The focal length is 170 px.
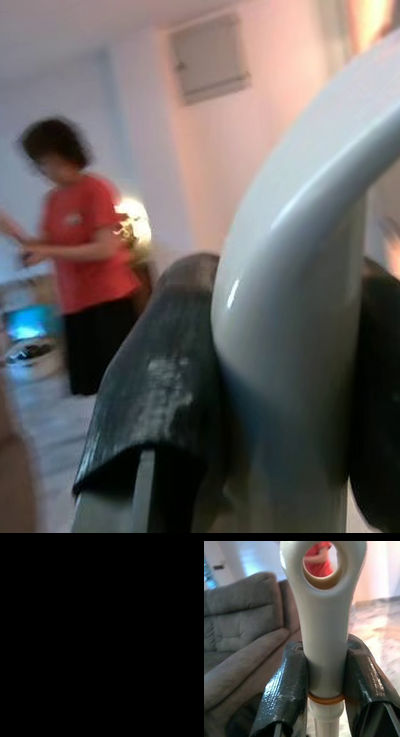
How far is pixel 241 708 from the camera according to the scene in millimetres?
809

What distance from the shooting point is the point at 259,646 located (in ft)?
3.158

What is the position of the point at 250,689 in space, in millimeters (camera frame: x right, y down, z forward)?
(-256, 251, 846)

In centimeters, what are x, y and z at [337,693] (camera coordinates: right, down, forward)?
(1.9, 2.9, 8.8)

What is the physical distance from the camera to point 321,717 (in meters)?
0.101

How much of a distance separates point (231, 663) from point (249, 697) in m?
0.192

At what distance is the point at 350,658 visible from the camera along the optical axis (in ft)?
0.248

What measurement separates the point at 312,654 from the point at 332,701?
0.033 meters

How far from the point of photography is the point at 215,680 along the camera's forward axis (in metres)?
0.790

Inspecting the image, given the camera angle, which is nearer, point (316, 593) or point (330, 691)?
point (316, 593)

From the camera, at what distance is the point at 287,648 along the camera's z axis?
0.094 metres

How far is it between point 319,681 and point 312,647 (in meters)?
0.021

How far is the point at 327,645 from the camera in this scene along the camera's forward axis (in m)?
0.070

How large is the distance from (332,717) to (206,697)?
32.20 inches

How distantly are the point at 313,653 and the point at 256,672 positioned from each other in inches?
33.73

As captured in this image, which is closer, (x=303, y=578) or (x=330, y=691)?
(x=303, y=578)

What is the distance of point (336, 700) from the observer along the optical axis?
0.294 feet

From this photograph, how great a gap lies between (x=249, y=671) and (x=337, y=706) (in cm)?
80.7

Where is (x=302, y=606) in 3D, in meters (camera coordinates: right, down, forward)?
(0.000, -0.013, 0.066)

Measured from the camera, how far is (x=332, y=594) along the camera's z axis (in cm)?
5.8
